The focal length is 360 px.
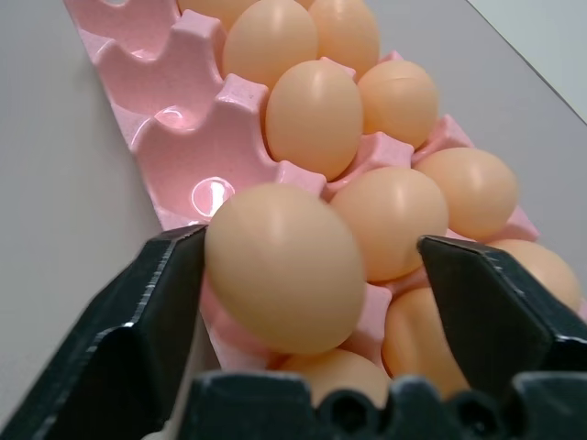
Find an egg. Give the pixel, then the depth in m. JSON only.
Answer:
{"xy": [283, 267], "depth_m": 0.082}

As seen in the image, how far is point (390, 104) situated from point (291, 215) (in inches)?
3.61

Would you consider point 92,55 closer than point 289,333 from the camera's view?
No

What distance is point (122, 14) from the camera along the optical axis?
6.94 inches

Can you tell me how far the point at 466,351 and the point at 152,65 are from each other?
163 mm

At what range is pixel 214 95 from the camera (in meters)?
0.157

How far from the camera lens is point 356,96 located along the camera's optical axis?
0.146 m

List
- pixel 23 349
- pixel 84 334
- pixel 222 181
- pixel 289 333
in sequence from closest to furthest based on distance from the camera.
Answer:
pixel 84 334, pixel 289 333, pixel 23 349, pixel 222 181

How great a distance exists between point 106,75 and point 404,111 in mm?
125

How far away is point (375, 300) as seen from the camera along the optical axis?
0.120 m

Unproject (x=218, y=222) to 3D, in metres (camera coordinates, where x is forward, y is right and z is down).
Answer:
(0.092, -0.018, 0.001)

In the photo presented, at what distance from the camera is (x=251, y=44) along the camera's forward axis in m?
0.149

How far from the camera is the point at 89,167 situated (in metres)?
0.157

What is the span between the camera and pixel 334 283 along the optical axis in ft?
0.277

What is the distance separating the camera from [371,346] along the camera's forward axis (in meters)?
0.113

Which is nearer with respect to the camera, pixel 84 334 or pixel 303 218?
pixel 84 334

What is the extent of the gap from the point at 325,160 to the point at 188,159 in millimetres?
55

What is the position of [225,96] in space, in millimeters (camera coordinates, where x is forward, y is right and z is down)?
(140, -25, -47)
